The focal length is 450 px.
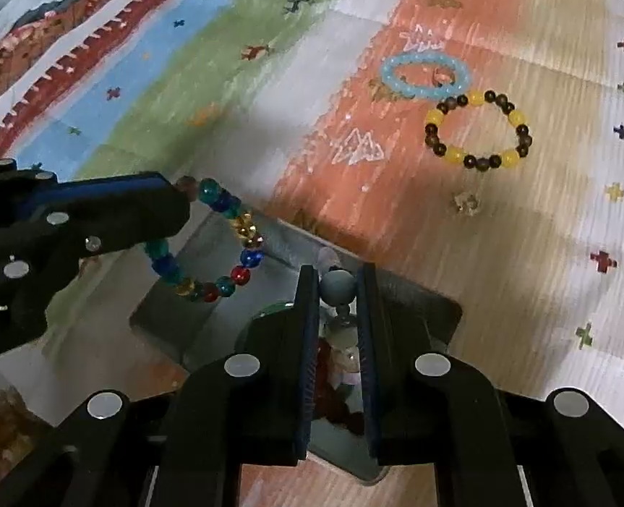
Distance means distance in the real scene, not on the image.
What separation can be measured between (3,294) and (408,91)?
12.72 inches

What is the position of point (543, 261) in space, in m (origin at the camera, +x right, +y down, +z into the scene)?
(0.145, 0.009, 0.254)

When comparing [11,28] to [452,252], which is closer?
[452,252]

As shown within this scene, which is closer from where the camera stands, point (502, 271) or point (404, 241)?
point (502, 271)

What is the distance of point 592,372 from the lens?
0.698 ft

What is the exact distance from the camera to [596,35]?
32.5cm

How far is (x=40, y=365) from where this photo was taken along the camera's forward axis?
28.0cm

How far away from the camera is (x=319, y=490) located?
222 mm

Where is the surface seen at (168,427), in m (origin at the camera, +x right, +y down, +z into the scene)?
(-0.025, 0.031, 0.071)

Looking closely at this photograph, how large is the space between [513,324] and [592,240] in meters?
0.082

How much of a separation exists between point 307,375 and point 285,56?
1.177 ft

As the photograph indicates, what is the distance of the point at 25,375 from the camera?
0.279 metres

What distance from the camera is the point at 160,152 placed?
35.2cm

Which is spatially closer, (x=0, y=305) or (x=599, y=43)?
(x=0, y=305)

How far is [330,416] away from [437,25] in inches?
13.63

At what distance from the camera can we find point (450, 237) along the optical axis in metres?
0.276

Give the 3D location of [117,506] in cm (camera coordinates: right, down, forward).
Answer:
(-3.3, 4.4, 6.1)

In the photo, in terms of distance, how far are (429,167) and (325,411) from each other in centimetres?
17.9

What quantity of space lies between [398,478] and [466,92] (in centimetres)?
28.6

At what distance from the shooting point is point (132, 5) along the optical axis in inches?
19.39

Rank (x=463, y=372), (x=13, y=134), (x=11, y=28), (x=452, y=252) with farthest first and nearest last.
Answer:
(x=11, y=28) → (x=13, y=134) → (x=452, y=252) → (x=463, y=372)

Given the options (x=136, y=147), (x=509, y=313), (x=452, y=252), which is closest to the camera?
(x=509, y=313)

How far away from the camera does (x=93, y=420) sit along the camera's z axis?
0.230 ft
